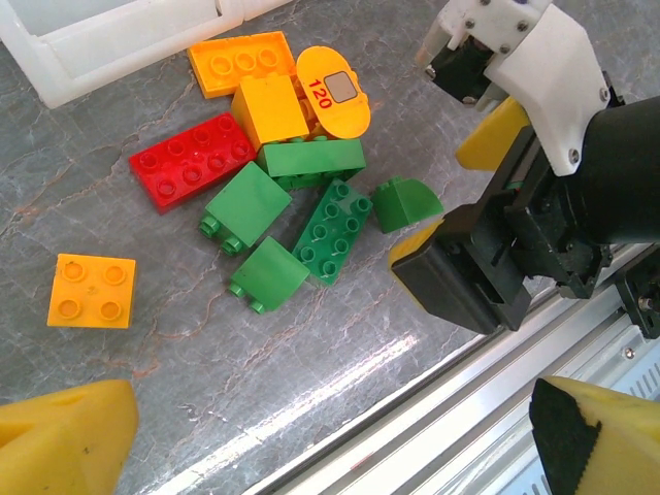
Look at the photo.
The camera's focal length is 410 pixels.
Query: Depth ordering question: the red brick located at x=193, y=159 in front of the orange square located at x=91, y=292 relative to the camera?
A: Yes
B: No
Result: B
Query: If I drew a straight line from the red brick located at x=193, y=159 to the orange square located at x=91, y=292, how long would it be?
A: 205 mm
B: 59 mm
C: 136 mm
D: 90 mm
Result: D
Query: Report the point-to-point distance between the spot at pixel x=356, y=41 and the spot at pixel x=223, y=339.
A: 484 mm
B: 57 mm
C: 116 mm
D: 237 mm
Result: D
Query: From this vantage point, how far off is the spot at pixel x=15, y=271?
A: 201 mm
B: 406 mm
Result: A
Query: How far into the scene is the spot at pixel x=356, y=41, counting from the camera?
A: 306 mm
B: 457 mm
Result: A
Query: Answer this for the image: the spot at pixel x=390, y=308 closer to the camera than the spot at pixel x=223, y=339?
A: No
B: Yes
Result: A
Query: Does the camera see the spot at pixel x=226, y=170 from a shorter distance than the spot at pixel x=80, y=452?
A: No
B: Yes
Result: A
